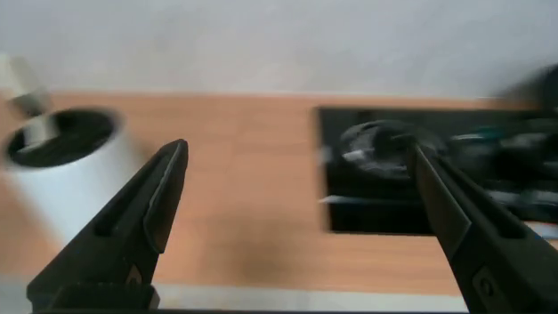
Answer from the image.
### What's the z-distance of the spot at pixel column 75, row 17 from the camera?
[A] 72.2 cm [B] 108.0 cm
[A]

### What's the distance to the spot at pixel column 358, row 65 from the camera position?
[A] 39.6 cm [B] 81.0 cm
[B]

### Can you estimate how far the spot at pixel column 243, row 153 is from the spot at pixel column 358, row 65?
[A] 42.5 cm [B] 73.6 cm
[A]

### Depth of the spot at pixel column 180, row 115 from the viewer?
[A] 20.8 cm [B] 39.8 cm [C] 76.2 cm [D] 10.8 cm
[C]

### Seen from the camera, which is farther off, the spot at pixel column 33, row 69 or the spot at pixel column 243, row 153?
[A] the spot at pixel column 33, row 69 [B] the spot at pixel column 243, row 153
[A]

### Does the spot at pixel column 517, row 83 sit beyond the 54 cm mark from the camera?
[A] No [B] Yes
[B]

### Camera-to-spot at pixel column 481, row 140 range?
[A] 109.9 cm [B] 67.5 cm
[B]

